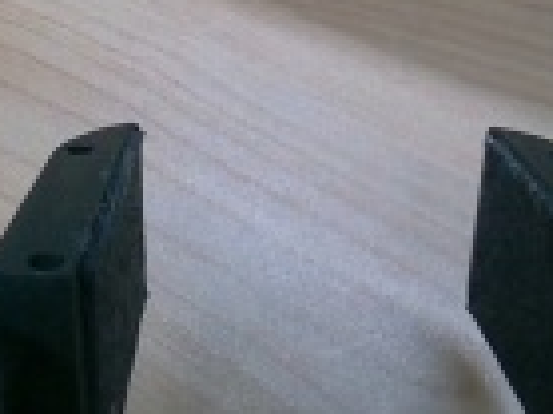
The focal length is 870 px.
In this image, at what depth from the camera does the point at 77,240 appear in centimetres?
7.4

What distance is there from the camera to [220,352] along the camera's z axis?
0.118m

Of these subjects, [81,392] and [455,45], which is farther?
[455,45]

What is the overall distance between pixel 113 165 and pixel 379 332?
48 millimetres

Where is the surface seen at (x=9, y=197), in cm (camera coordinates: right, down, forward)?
(-4.1, -0.2, 13.3)

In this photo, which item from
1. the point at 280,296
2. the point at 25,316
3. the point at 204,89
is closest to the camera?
the point at 25,316

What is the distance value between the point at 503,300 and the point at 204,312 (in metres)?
0.046

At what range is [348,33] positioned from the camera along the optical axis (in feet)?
0.484

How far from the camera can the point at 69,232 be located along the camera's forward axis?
0.249 ft

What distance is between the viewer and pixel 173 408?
4.50 inches

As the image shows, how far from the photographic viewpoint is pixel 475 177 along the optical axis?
5.15 inches

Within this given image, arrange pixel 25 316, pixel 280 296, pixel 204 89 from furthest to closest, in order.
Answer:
1. pixel 204 89
2. pixel 280 296
3. pixel 25 316

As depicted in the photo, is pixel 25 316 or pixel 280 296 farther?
pixel 280 296

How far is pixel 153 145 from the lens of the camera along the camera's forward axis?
13.7cm

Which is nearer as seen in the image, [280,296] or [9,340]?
[9,340]

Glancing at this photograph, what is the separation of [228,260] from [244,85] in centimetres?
3.3

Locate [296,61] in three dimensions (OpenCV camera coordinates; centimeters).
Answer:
(0.3, -2.4, 14.5)

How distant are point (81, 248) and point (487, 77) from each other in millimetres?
88

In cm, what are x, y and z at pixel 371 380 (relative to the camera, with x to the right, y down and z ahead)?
(1.2, 2.3, 11.5)

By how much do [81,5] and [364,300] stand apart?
0.076m

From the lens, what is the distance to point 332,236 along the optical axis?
0.127 metres

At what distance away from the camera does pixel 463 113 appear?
137 mm
